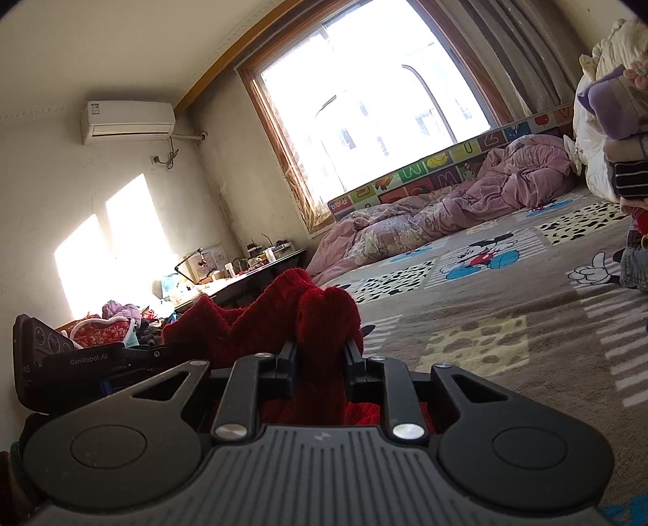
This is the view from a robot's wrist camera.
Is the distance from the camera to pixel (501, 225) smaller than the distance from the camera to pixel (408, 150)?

Yes.

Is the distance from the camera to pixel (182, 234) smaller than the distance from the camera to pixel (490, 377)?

No.

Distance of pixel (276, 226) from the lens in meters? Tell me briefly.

Close to 2.31 meters.

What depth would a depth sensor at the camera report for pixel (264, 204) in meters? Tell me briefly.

It's roughly 2.31 meters from the lens.

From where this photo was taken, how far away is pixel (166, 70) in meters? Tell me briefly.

Roughly 1.76 meters.

